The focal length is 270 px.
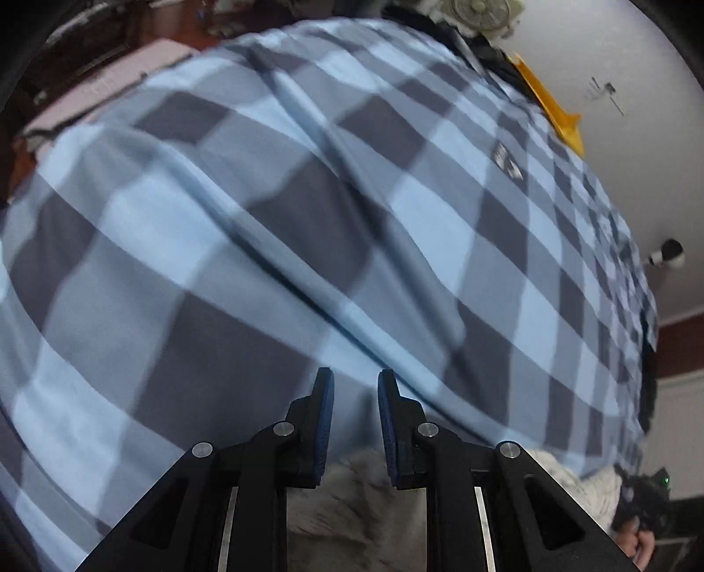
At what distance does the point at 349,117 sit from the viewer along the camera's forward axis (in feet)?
0.670

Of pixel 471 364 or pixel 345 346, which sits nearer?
pixel 345 346

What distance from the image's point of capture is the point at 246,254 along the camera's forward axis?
0.463ft

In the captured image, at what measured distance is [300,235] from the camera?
15.6 cm

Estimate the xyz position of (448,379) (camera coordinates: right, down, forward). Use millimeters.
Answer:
(60, 49, 167)

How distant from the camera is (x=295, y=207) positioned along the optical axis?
15.9 centimetres

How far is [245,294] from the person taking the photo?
0.137 metres

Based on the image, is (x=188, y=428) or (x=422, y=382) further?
(x=422, y=382)

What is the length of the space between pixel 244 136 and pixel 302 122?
48mm

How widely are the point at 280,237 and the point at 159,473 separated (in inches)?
6.07

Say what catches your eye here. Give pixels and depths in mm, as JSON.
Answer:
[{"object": "pale fuzzy cloth", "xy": [352, 506], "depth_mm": 121}]

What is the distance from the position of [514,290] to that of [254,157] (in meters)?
0.245

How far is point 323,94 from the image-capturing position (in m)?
0.200

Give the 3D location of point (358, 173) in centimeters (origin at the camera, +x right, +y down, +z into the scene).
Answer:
(0.1, -9.6, 18.3)

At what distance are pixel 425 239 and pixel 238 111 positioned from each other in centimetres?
18.5

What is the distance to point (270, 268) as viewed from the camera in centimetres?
14.5

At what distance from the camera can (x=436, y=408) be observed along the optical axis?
0.161m

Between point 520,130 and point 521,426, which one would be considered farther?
point 520,130
